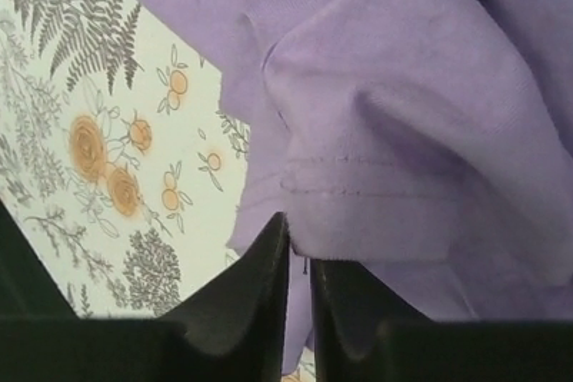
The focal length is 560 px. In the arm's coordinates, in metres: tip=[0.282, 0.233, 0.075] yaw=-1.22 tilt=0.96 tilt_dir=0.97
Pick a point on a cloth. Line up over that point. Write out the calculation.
Cloth: at (476, 17)
Spot straight below the gripper: (413, 187)
Offset right in the image: about 0.044 m
Offset up in the image: about 0.051 m
Image right, in the arm's axes = (cos(yaw), sin(yaw)) = (cos(-1.22), sin(-1.22)) = (0.344, -0.939)
Image up, in the arm's axes = (-sin(yaw), cos(yaw)) = (0.939, 0.344)
Move = offset right * image right + offset up * image up = 0.044 * (0.344, -0.939) + 0.051 * (0.939, 0.344) = (0.063, -0.024) m
Target = tip + move = (0.282, 0.233) + (0.063, -0.024) = (0.345, 0.209) m
Distance to move = sqrt(0.063^2 + (-0.024)^2) = 0.067 m
Lined up before moving (within 0.02 m)? 0.067 >= 0.02, so no
